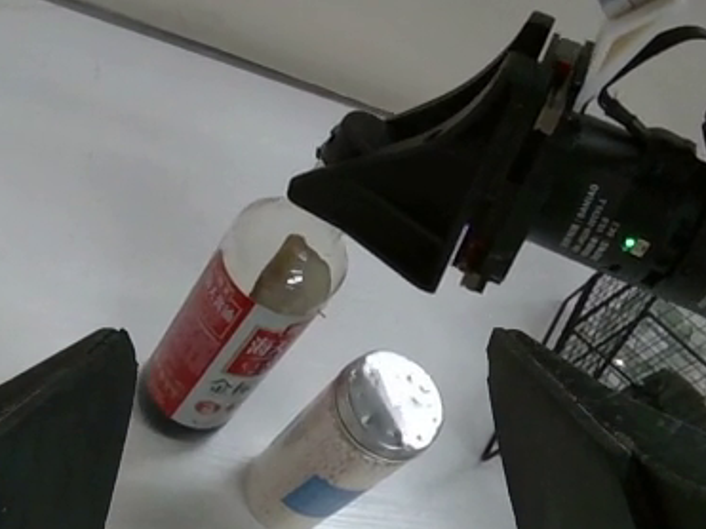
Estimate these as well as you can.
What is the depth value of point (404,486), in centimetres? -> about 53.2 centimeters
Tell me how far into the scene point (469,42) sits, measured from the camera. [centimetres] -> about 72.9 centimeters
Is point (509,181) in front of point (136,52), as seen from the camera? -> yes
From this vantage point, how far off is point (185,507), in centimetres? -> about 45.3 centimeters
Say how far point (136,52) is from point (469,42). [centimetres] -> about 31.6 centimeters
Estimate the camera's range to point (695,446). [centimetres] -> about 8.8 centimeters
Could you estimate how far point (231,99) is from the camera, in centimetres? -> about 66.8 centimeters
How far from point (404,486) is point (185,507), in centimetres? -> about 16.0 centimeters
